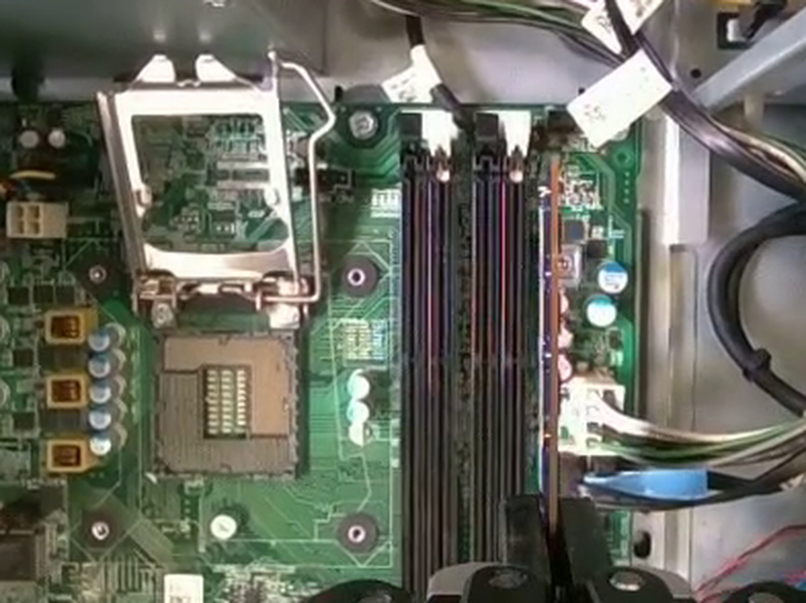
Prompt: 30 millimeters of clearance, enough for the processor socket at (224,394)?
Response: no

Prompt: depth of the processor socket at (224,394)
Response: I'd estimate 0.234 meters.

